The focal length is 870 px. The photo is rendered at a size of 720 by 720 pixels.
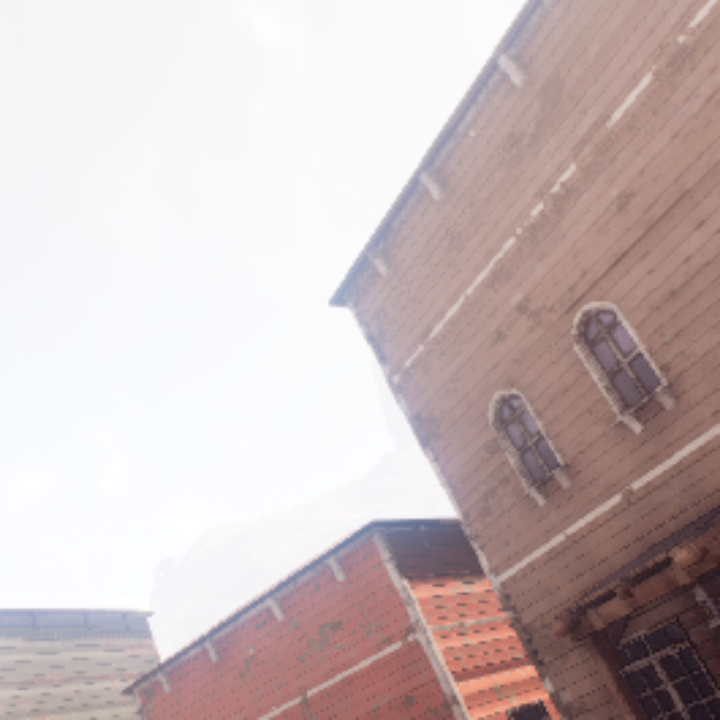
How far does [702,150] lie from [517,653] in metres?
9.94

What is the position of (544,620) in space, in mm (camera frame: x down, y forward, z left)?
(4077, 13575, -2761)

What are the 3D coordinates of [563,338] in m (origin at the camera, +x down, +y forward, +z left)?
(-0.20, 13.11, -2.77)

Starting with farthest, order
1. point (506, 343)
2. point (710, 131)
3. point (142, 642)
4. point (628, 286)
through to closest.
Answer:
1. point (142, 642)
2. point (506, 343)
3. point (628, 286)
4. point (710, 131)

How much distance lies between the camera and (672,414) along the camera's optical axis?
11.8 m

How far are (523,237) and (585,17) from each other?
2861 mm

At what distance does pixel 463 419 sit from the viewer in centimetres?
1475

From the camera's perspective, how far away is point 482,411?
14393 millimetres

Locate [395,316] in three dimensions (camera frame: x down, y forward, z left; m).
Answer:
(-0.67, 15.95, -0.51)

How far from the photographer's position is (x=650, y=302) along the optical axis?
12.0 metres

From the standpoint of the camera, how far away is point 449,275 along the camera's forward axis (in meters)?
14.8

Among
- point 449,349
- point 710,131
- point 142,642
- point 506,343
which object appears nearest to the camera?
point 710,131

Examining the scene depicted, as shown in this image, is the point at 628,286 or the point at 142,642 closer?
the point at 628,286

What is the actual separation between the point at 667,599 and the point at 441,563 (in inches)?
226

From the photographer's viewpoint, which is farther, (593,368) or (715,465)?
(593,368)

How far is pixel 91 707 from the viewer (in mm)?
23396

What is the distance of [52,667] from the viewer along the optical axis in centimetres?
2309

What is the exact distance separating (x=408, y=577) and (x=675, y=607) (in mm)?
5233

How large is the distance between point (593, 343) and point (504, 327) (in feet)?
5.23

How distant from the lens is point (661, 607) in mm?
12015

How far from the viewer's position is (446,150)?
1472 cm

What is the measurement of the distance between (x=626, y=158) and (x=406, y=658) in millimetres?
8784

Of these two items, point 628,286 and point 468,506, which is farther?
point 468,506
